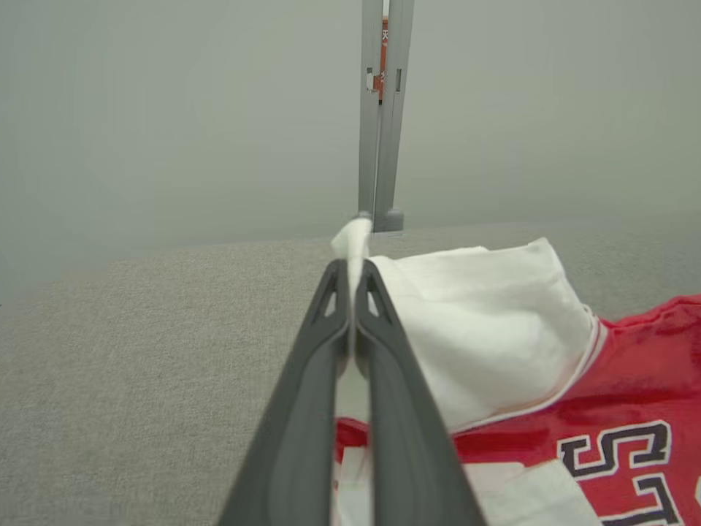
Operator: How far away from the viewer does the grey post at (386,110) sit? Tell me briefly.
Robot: The estimated depth of the grey post at (386,110) from the camera is 24.2 in.
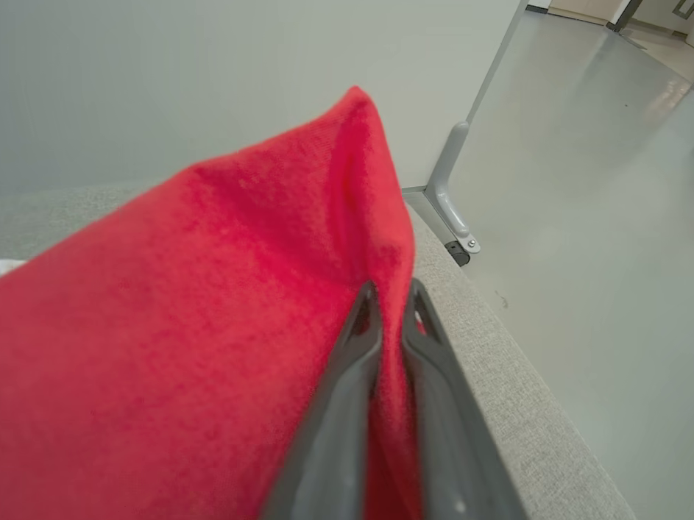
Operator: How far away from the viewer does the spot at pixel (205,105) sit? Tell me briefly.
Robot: The estimated depth of the spot at pixel (205,105) from the camera is 20.0 in.
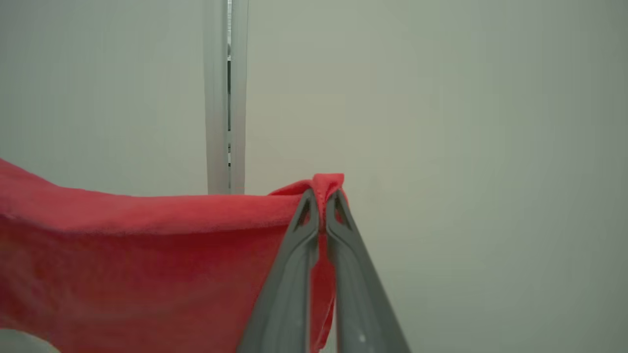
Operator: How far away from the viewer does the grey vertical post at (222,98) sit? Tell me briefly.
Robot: The estimated depth of the grey vertical post at (222,98) from the camera is 18.6 in.
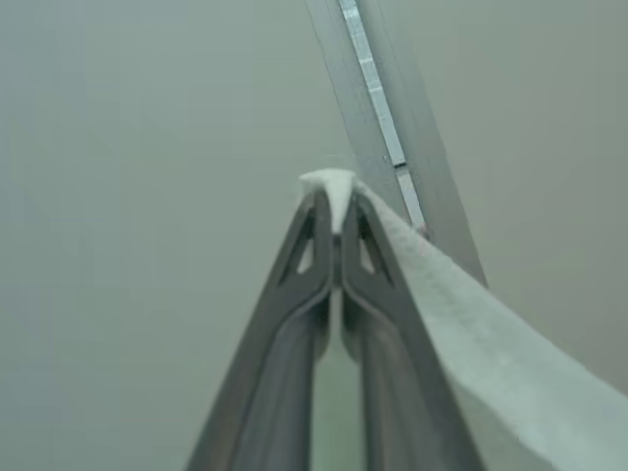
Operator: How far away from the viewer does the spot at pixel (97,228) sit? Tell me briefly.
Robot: The estimated depth of the spot at pixel (97,228) from the camera is 17.3 in.
